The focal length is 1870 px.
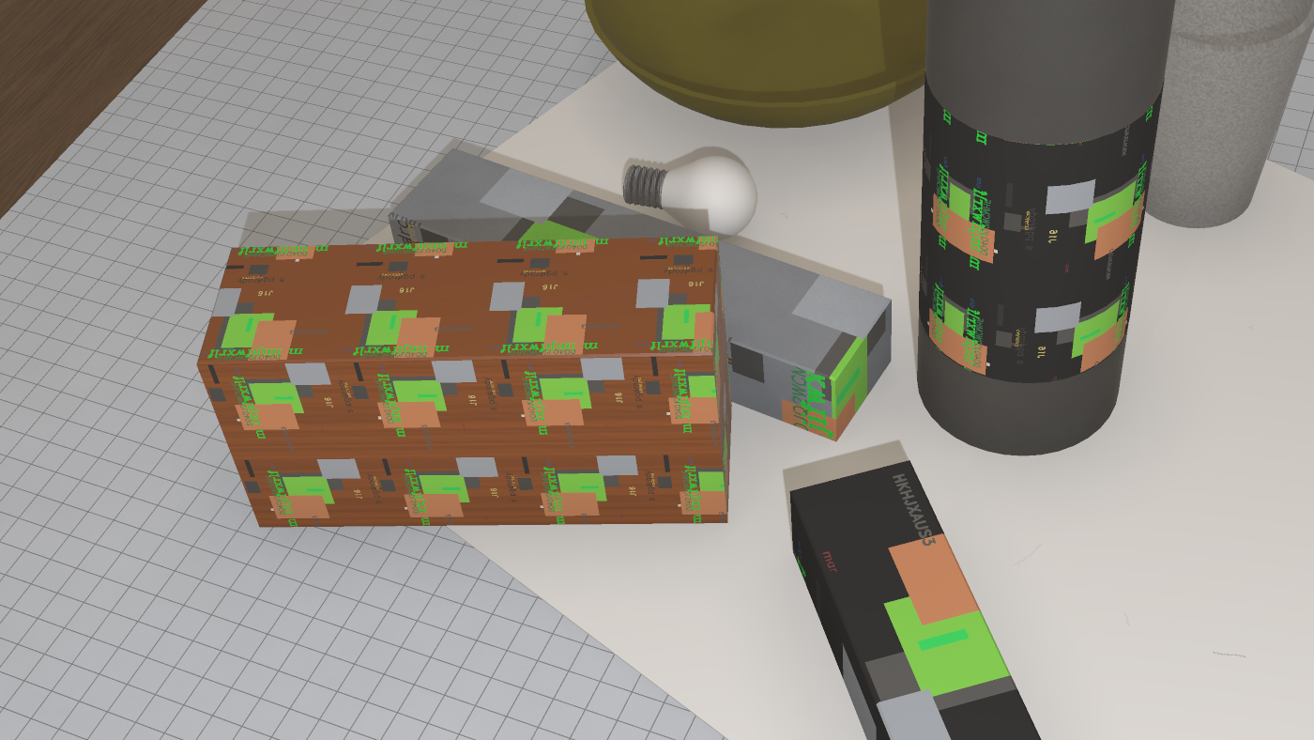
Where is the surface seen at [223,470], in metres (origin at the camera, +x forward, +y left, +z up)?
(0.719, 0.167, -0.038)

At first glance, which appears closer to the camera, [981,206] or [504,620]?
[981,206]

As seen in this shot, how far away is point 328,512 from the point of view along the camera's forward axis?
0.69 meters

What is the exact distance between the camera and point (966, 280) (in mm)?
637

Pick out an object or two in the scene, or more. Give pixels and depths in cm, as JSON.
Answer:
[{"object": "box", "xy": [475, 382], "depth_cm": 63.0}]

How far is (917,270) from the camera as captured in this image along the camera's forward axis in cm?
76.0

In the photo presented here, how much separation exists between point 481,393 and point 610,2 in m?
0.28

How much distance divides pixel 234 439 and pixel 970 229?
0.27 meters

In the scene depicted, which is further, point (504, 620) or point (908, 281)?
point (908, 281)

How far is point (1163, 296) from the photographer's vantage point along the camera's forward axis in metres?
0.74

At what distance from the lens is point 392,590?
0.67 metres

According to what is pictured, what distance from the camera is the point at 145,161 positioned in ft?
2.79

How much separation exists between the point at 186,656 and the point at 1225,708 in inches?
14.01

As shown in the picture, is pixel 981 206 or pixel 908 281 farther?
pixel 908 281

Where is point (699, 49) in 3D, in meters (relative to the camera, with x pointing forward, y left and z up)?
(0.864, -0.020, 0.148)

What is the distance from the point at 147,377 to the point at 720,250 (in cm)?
23.8

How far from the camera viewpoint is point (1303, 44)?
0.70m

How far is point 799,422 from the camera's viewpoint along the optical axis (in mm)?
705
